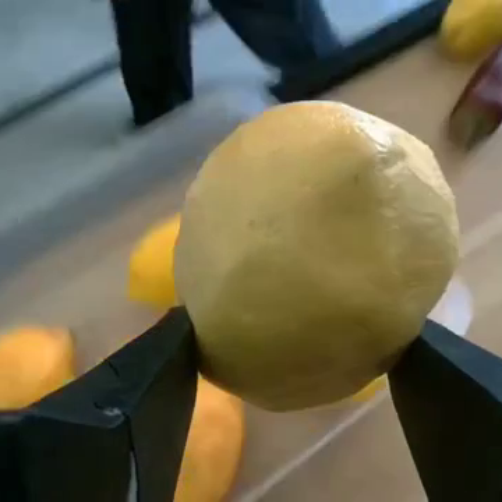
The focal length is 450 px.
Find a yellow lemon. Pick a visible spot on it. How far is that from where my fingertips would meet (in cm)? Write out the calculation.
Where the fingertips would meet: pixel (287, 334), depth ≈ 11.0 cm
Yellow lemon: pixel (315, 251), depth ≈ 7.5 cm
Ahead = object depth − fingertip depth = 7.5 − 11.0 = -3.5 cm
Right of the fingertips ≈ 0.1 cm
Down from the fingertips ≈ -2.0 cm
Straight-line distance = √(ahead² + right² + down²) = √((-3.5)² + 0.1² + (-2.0)²) = 4.0 cm
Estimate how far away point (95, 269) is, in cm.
29.2
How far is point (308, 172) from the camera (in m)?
0.075
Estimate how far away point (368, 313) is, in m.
0.077
